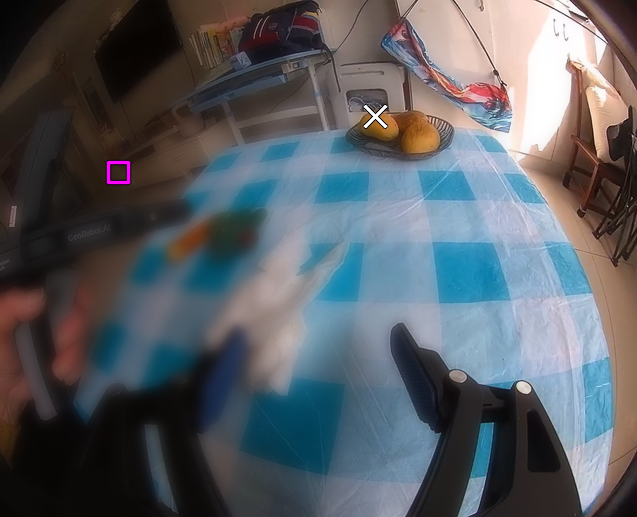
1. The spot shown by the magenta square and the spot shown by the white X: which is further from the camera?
The spot shown by the magenta square.
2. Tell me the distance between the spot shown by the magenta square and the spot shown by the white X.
102.2 inches.
